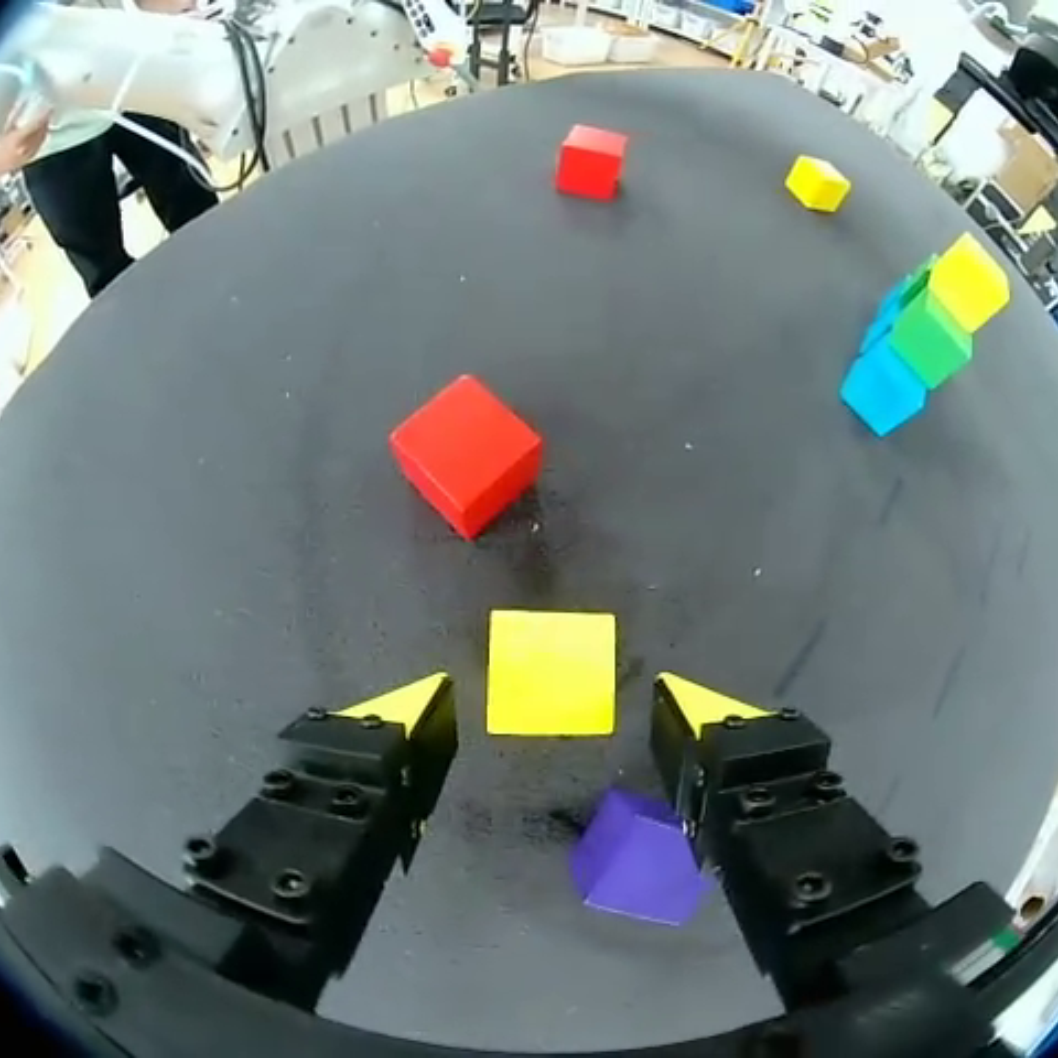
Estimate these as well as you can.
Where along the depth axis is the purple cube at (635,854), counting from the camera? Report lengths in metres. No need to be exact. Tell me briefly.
The depth of the purple cube at (635,854) is 0.09 metres.
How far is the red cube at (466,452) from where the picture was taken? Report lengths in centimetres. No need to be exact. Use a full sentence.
Measured from the camera, the red cube at (466,452) is 12 centimetres away.
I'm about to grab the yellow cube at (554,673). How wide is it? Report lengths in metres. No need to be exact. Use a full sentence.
To grasp the yellow cube at (554,673), the gripper must open about 0.03 metres.
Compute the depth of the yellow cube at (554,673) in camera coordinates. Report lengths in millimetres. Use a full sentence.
The yellow cube at (554,673) is at a depth of 105 millimetres.
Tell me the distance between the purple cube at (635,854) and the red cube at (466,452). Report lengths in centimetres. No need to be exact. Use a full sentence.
The real-world distance between the purple cube at (635,854) and the red cube at (466,452) is approximately 11 centimetres.
